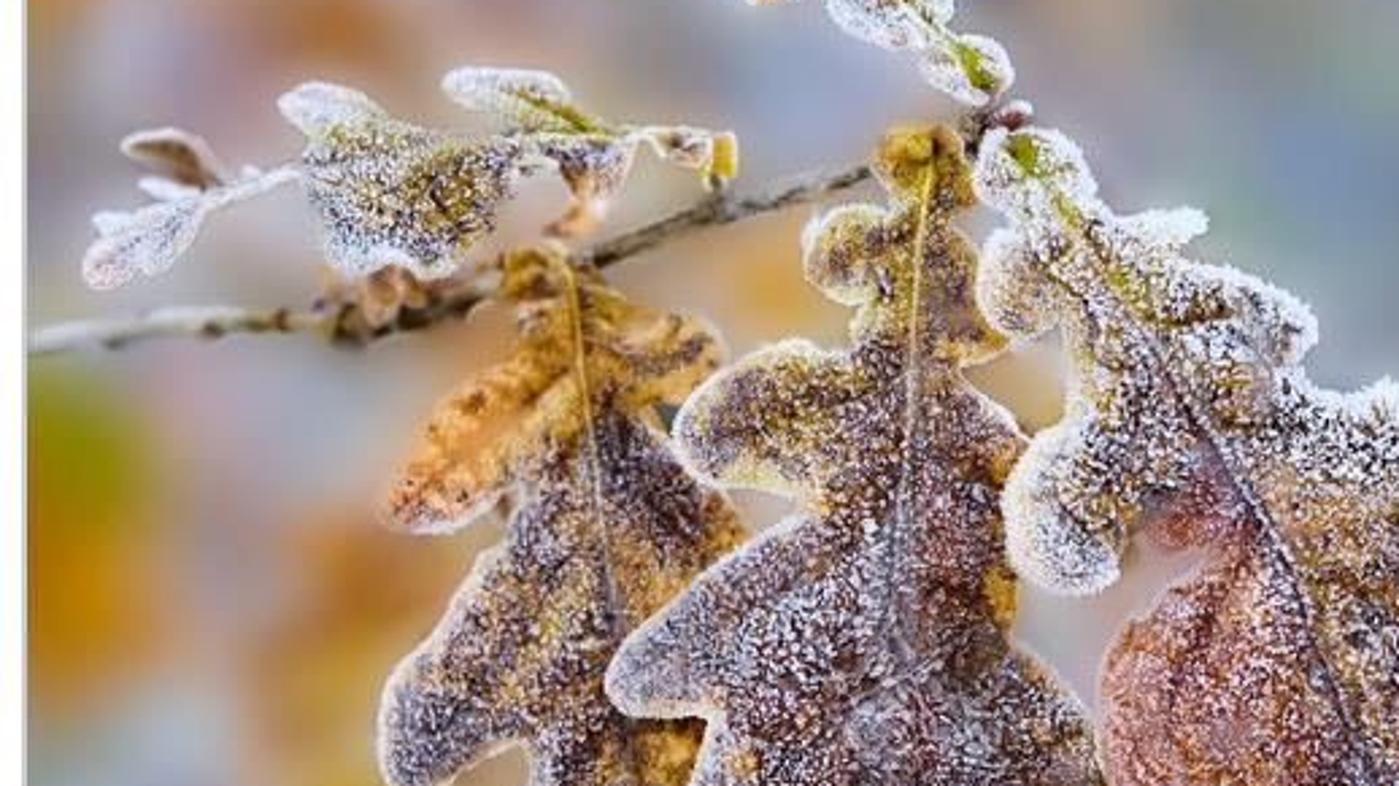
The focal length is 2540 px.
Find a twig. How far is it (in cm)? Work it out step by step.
Location: (446, 295)
Edges: (33, 352), (868, 174)
Size in the image = √((868 - 33)² + (352 - 174)²) = 854 px
True size ≈ 8.9 cm
Depth = focal length · true size / size in the image = 2540 · 8.9 / 854 = 26.5 cm
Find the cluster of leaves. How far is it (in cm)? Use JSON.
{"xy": [876, 463], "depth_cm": 24.3}
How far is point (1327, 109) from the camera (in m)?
0.302
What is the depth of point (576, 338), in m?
0.259
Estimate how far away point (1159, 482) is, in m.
0.235
